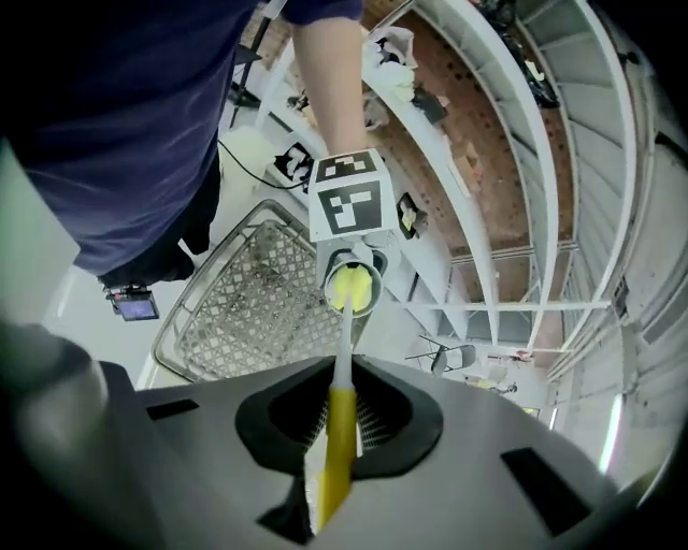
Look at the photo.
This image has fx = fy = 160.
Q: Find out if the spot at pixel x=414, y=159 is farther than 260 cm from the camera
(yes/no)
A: no
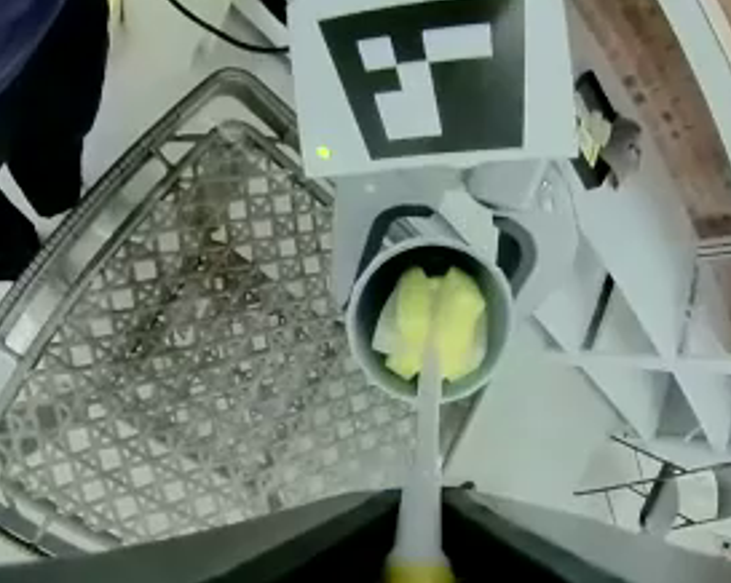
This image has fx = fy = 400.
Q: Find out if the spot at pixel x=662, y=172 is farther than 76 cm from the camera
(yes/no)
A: yes
